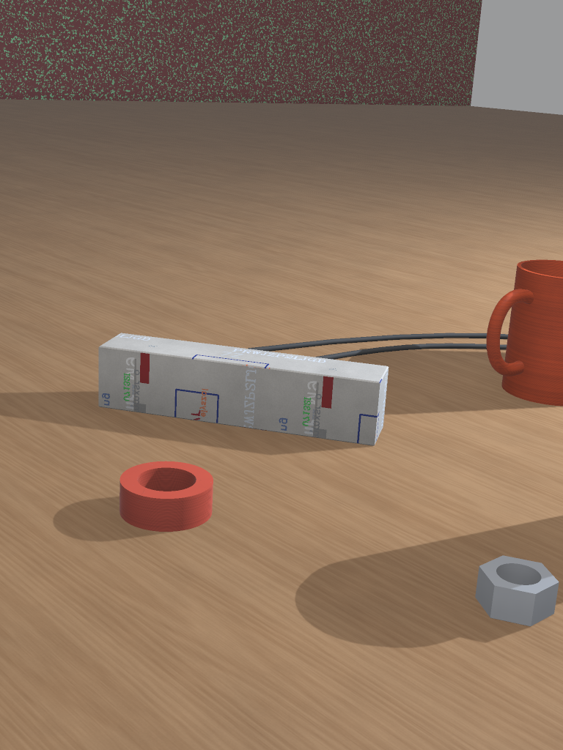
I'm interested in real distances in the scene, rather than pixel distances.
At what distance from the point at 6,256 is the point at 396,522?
758 millimetres

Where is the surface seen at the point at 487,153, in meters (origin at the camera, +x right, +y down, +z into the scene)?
(0.589, -0.636, 2.913)

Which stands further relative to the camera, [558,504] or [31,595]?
[558,504]

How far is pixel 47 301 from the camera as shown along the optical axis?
3.246ft

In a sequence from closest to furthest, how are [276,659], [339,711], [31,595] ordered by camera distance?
[339,711]
[276,659]
[31,595]

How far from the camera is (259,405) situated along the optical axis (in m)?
0.68

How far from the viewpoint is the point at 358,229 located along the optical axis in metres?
1.50

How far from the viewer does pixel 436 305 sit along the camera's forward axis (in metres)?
1.07

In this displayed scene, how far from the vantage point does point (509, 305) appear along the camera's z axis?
74.8 cm

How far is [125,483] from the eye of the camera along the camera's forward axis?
1.787ft

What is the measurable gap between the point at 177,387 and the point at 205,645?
0.921 ft

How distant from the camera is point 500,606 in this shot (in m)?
0.47

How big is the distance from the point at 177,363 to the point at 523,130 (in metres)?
3.63

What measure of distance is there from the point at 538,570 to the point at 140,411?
320 millimetres

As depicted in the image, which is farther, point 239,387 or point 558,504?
point 239,387

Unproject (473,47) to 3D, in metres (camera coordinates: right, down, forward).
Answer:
(1.119, -1.916, 5.935)

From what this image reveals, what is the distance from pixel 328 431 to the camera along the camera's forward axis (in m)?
0.67

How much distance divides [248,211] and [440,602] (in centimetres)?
119.8

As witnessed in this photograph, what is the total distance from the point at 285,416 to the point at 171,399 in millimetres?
81

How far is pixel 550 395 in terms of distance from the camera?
2.526ft

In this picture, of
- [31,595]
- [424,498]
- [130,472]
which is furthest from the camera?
[424,498]

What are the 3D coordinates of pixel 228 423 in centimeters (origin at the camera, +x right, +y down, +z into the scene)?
(-3.6, 3.3, 69.1)

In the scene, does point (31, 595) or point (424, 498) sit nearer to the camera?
point (31, 595)
